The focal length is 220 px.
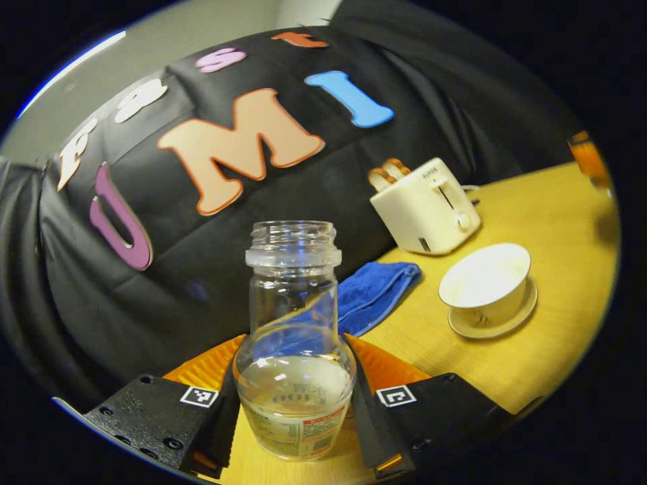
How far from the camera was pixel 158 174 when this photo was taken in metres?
0.396

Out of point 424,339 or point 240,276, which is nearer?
point 424,339

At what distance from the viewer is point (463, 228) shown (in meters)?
0.309

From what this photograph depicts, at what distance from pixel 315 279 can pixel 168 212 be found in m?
0.501

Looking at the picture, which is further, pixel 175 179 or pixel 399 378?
pixel 175 179

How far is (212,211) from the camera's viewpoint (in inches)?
17.06

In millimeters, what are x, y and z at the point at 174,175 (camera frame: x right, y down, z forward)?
(-353, -190, 405)

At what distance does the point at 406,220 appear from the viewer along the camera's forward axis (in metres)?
0.379

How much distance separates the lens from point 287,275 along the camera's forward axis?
0.260 feet

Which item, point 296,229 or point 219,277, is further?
point 219,277

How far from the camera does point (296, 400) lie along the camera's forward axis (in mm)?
61

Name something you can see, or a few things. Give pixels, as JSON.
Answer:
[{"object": "clear glass water bottle", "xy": [294, 350]}, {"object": "open white teacup", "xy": [487, 282]}]

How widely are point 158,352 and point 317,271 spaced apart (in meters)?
0.706

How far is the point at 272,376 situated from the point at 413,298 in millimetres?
269

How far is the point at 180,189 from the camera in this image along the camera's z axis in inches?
16.26

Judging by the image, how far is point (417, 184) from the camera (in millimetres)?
322

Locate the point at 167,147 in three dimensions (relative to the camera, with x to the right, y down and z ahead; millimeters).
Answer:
(-387, -284, 394)
